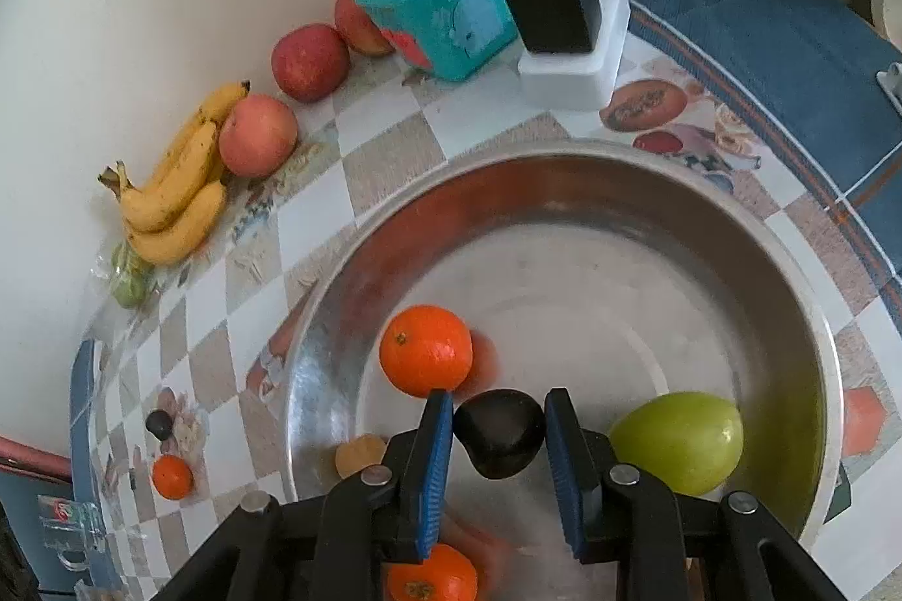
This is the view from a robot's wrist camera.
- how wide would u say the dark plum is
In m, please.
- around 0.027 meters
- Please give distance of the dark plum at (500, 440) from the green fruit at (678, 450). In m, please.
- around 0.057 meters
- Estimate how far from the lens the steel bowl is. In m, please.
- around 0.105 meters
